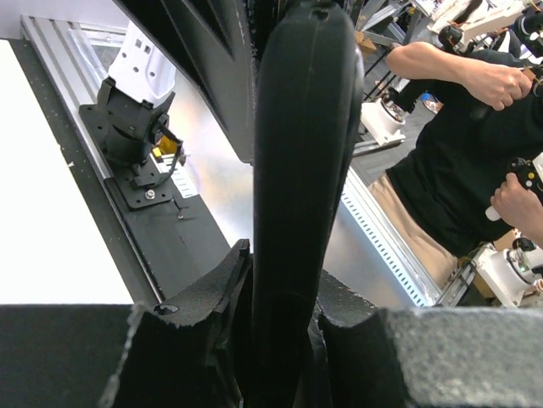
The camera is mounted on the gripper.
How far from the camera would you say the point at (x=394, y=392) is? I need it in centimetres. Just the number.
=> 3.2
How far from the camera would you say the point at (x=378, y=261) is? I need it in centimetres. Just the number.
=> 70.0
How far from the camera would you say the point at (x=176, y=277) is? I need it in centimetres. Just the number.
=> 43.5
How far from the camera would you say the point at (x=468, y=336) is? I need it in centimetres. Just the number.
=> 3.2
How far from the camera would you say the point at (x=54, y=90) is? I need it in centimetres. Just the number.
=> 47.5
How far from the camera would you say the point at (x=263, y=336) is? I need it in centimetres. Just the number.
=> 7.9
